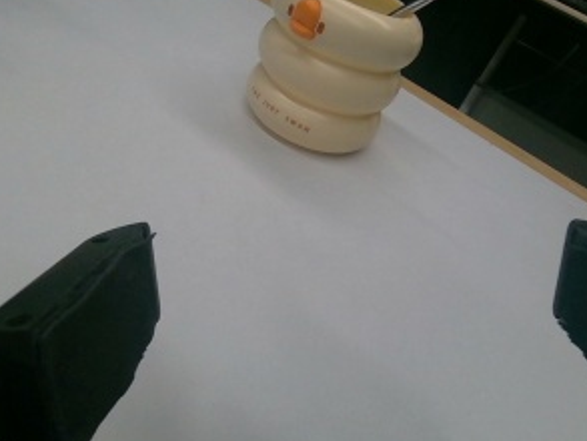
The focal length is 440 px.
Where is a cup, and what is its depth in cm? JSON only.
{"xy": [337, 49], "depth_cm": 25.3}
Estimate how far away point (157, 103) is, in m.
0.28
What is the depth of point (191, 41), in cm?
37.3
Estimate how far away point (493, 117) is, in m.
1.73
